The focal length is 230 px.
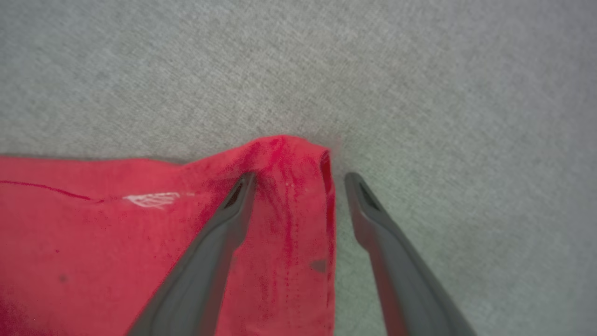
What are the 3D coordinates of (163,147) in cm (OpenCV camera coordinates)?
(-5.6, -0.7, 9.5)

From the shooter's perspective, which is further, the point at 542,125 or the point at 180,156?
the point at 542,125

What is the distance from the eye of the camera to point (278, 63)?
98mm

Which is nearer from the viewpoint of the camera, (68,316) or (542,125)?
(68,316)

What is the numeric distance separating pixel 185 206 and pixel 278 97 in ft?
0.199

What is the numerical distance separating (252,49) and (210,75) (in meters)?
0.021

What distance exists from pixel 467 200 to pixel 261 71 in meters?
0.116

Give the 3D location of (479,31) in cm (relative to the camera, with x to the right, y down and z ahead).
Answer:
(9.1, -6.6, 11.0)

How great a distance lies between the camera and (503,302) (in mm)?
118

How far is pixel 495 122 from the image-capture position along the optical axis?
11.1cm

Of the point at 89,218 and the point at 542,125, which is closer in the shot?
the point at 89,218

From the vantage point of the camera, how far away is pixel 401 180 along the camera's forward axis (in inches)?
4.18

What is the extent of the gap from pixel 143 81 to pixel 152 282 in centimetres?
8.6

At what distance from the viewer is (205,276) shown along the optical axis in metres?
0.061

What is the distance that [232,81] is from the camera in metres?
0.096

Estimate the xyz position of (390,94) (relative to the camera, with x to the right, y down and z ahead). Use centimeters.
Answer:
(4.3, -3.2, 10.4)

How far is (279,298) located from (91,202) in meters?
0.090

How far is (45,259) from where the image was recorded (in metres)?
0.092

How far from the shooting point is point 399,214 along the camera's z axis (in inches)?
4.21

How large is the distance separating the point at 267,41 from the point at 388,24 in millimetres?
56

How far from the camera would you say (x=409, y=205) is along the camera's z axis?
0.107 meters
